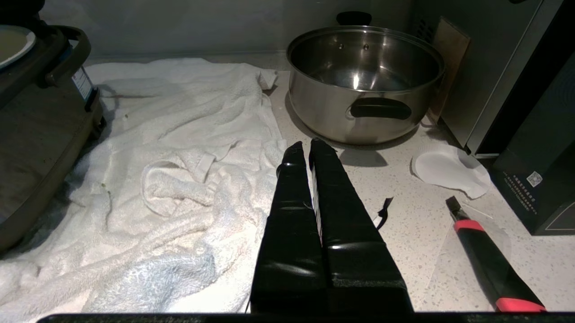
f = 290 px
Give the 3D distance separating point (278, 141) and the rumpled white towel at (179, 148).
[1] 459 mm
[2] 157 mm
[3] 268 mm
[2]
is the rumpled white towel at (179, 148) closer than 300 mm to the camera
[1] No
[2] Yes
[1]
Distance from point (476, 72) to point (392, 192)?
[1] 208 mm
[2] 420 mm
[1]
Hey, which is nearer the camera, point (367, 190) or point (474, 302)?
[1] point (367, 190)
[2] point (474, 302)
[2]
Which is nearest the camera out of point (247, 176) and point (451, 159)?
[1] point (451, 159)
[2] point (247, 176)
[2]
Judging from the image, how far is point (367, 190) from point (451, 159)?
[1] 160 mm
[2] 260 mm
[1]
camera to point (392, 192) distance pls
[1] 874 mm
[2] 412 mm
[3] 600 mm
[2]
